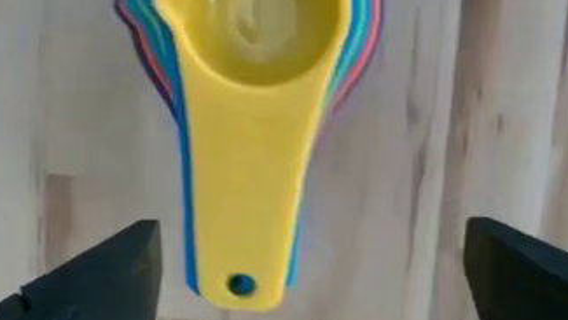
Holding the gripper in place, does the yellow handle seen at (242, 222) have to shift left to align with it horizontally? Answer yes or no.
No
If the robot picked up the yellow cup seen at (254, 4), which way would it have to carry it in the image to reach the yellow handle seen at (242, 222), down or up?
Down
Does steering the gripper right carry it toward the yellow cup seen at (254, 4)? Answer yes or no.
No
